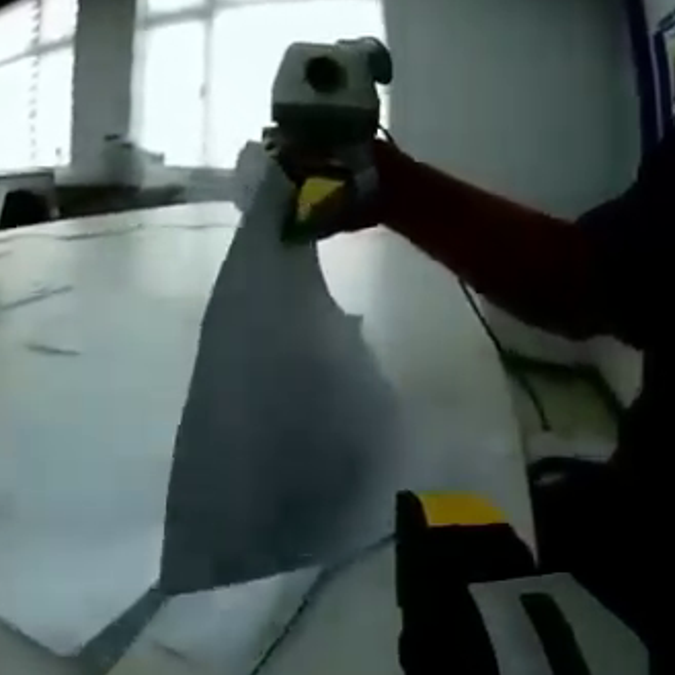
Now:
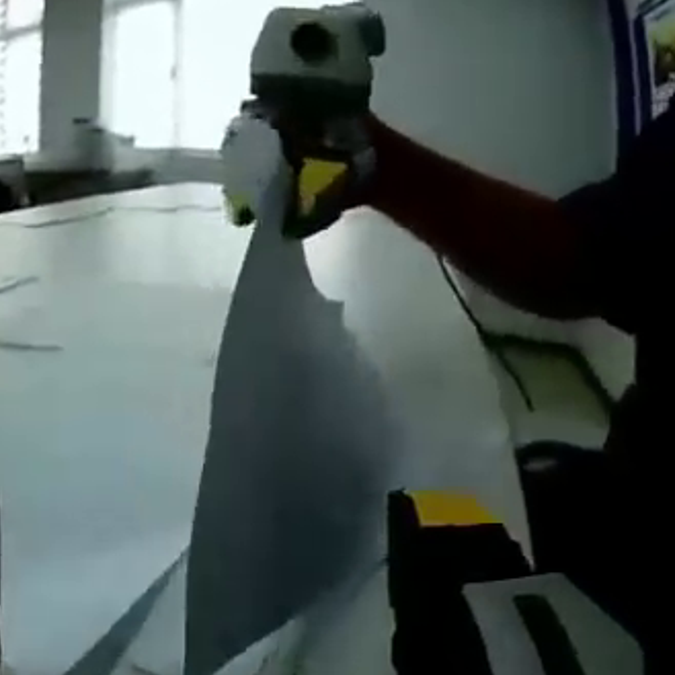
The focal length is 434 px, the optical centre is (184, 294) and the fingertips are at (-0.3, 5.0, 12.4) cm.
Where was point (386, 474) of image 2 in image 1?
[395, 474]
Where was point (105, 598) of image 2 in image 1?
[124, 579]
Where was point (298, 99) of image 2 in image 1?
[310, 125]
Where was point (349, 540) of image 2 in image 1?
[359, 532]
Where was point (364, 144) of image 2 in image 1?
[366, 164]
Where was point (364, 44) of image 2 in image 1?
[371, 74]
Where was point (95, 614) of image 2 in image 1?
[110, 596]
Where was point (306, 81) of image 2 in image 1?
[319, 108]
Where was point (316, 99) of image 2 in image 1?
[327, 125]
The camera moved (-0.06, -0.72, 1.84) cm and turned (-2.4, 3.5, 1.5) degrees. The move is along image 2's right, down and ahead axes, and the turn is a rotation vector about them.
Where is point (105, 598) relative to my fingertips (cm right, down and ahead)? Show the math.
Match in image 1: (124, 579)
Lens distortion: too large to triangulate
Depth ≈ 14.8 cm
Right of the camera ≈ -3.3 cm
Down from the camera ≈ 12.8 cm
Offset = (right, down, depth) - fingertips = (-3.3, 12.8, 14.8) - (-0.3, 5.0, 12.4) = (-3.0, 7.8, 2.4) cm
Would the fingertips close on that exact spot? no
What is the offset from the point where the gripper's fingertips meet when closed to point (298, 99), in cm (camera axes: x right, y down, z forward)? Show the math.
Match in image 1: (310, 125)
Lens distortion: too large to triangulate
Depth ≈ 24.4 cm
Right of the camera ≈ 7.1 cm
Down from the camera ≈ -12.1 cm
Offset = (right, down, depth) - fingertips = (7.1, -12.1, 24.4) - (-0.3, 5.0, 12.4) = (7.4, -17.1, 12.0) cm
Would the fingertips close on that exact spot? no
